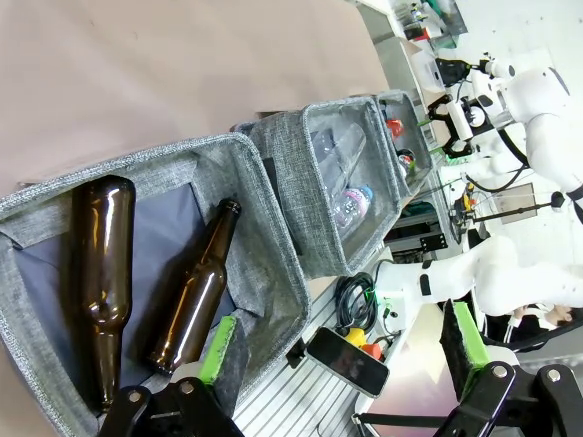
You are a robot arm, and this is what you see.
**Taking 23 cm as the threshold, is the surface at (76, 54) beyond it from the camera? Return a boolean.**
True

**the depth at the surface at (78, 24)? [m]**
Approximately 0.299 m.

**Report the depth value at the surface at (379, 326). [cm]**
Approximately 93.0 cm.

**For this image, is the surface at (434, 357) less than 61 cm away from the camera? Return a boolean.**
False

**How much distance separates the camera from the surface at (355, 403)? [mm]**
Approximately 809 mm.

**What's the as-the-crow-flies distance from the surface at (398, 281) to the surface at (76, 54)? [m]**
Approximately 0.880 m.

